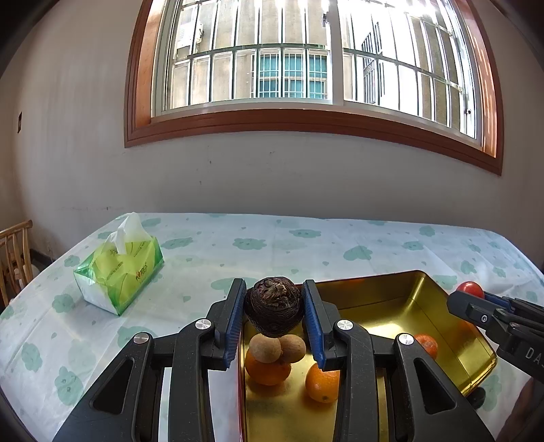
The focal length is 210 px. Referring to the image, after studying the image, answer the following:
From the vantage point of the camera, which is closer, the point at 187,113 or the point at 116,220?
the point at 116,220

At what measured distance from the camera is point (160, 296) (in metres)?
0.25

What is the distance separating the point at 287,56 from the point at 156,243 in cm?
82.7

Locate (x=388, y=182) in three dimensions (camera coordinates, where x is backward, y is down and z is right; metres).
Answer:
(-0.571, -0.151, 0.358)

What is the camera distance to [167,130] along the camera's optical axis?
571mm

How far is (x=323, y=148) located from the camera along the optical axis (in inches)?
22.12

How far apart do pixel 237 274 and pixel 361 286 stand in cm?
18.2

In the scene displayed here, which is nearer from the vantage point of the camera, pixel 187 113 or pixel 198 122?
pixel 198 122

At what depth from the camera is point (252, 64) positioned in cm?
65.3

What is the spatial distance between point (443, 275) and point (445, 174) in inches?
18.35

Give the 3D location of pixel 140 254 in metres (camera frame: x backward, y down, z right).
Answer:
(-0.260, 0.035, -0.195)

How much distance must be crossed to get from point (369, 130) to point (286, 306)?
0.59m

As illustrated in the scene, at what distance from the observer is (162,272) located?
0.30m

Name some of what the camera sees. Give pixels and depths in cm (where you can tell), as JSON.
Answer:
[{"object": "gold tray", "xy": [405, 308], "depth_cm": 23.2}, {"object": "green tissue pack", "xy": [119, 272], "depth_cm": 21.8}, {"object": "tablecloth", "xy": [306, 245], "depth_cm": 40.0}, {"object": "dark brown wrinkled fruit", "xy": [274, 311], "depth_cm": 10.3}, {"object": "wooden chair", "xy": [14, 258]}]

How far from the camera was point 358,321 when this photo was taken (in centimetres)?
22.2

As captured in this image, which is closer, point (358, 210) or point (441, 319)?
point (441, 319)

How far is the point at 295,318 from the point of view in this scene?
0.348 feet

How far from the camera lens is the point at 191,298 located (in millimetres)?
259
